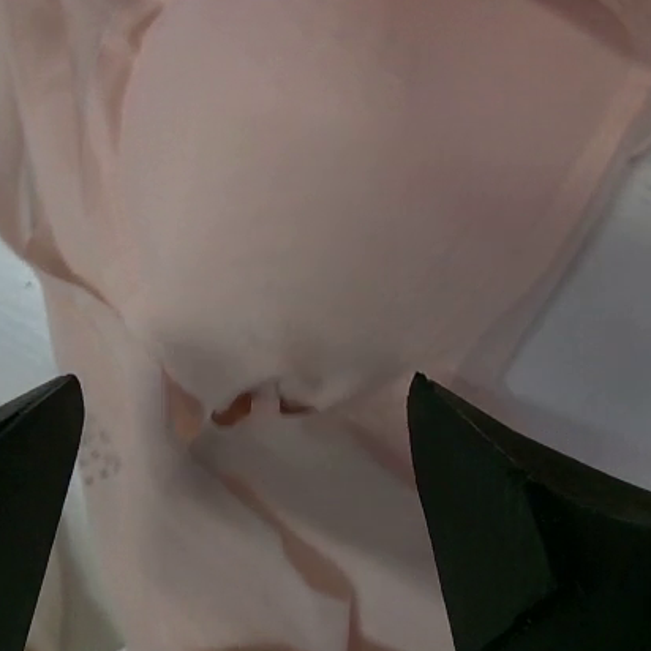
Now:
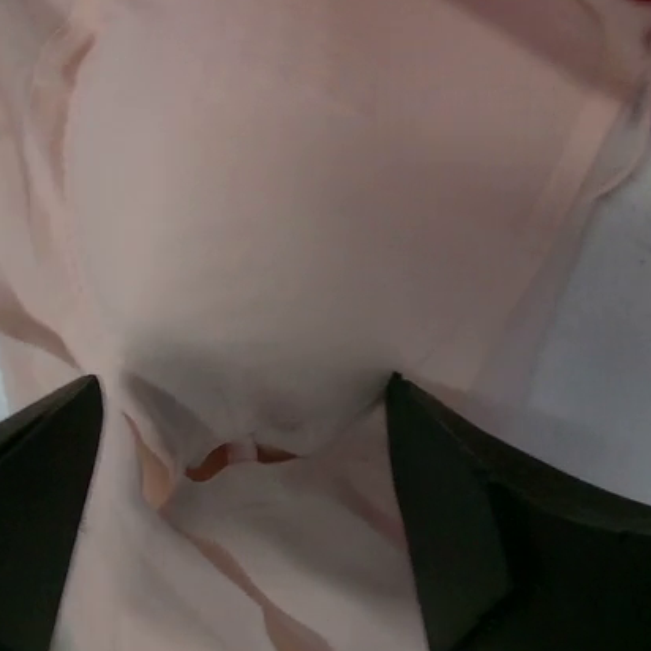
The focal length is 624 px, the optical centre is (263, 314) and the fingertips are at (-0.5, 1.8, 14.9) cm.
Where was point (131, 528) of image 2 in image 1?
[161, 457]
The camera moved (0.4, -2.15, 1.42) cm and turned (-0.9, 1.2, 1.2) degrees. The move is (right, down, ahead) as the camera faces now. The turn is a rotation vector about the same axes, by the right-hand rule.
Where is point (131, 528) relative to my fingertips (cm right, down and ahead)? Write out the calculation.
Match in image 1: (161, 457)
Lens distortion: small
With the camera's turn undone = (161, 457) rotated by (0.9, -1.2, -1.2) degrees = (151, 449)
Disparity in y = 449 - 528 = -79 px
Pixels from centre = 449 - 314 = 135 px
Depth = (focal length * move down - pixels from centre * move ahead) / disparity = (624 * (-2.15) - 135 * 1.42) / (-79) = (-1341.6 - 191.7) / (-79) = -1533.3 / (-79) = 19.4 cm
Right of the camera = (x - centre x) * depth / focal length = (131 - 263) * 19.4 / 624 = -4.1 cm
Down from the camera = (y - centre y) * depth / focal length = (528 - 314) * 19.4 / 624 = 6.7 cm
From the fingertips = (right, down, depth) - fingertips = (-4.1, 6.7, 19.4) - (-0.5, 1.8, 14.9) = (-3.6, 4.9, 4.5) cm
Between the fingers? no
